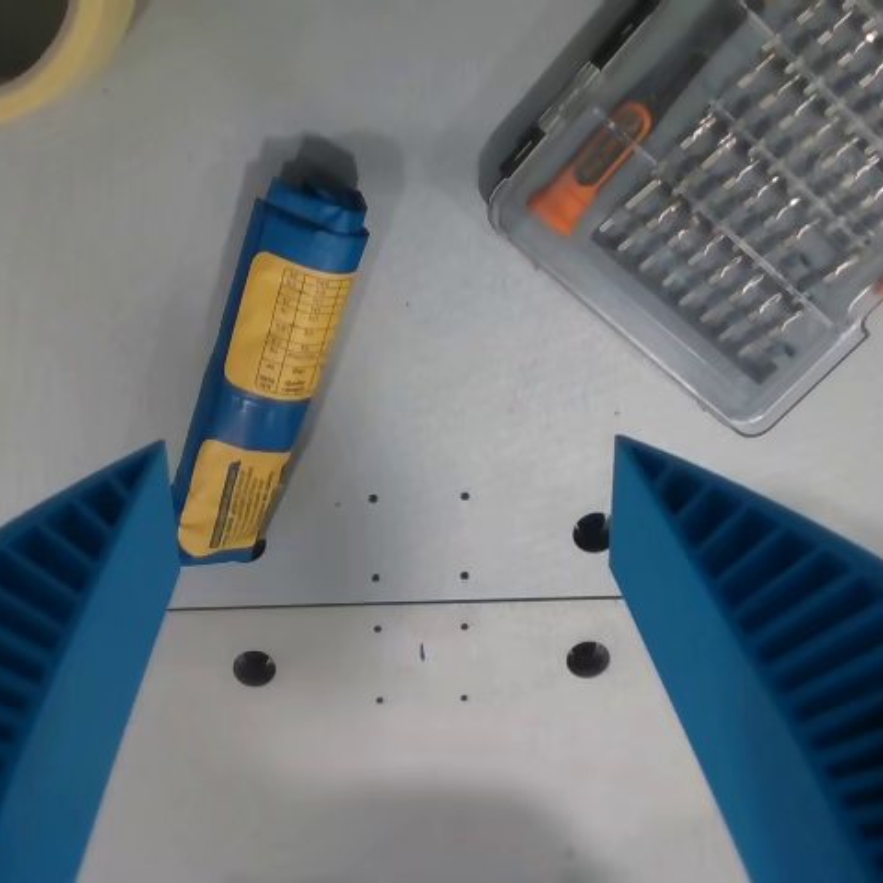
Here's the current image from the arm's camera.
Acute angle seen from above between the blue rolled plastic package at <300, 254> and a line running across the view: 70 deg
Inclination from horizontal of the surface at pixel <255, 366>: 8 deg
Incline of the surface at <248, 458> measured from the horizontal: 12 deg
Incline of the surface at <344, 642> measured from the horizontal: 0 deg
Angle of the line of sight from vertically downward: 26 deg
